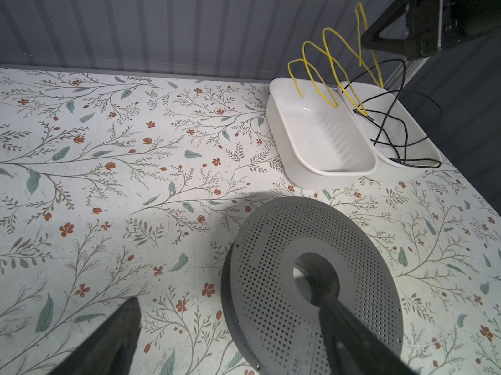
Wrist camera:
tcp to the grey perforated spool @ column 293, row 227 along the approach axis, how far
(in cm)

Ignoring sideways offset, the grey perforated spool @ column 293, row 227 is ahead of the fingertips along the gripper's axis by 15.4 centimetres.

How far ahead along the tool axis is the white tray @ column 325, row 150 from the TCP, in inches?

In the gripper's forward direction, the gap from the tips to the white tray @ column 325, row 150 measures 14.8 inches.

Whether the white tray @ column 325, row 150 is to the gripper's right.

Yes.

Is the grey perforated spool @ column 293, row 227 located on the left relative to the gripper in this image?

No.

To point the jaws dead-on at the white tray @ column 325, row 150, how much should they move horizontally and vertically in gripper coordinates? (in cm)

The sideways and vertical offset from the gripper's axis to the white tray @ column 325, row 150 is 20.9 centimetres to the right and 4.8 centimetres down.

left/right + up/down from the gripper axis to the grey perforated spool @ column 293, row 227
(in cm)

To center the grey perforated spool @ column 293, row 227 on the tool axis, the gripper moves 8.2 centimetres to the right and 7.3 centimetres down.

